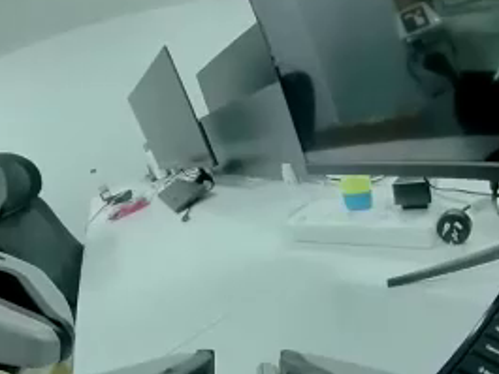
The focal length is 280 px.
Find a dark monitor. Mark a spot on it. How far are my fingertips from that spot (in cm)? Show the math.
Where the fingertips would meet: at (229, 345), depth ~ 10.7 cm
Dark monitor: at (176, 140), depth ~ 96.1 cm
Forward = object depth - fingertip depth = 96.1 - 10.7 = 85.4 cm
Right of the fingertips ~ -24.4 cm
Down from the fingertips ~ -31.0 cm
Straight-line distance = sqrt(forward**2 + right**2 + down**2) = sqrt(85.4**2 + (-24.4)**2 + (-31.0)**2) = 94.1 cm
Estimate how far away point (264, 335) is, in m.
0.29
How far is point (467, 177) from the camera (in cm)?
21.8
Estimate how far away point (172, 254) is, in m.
0.58
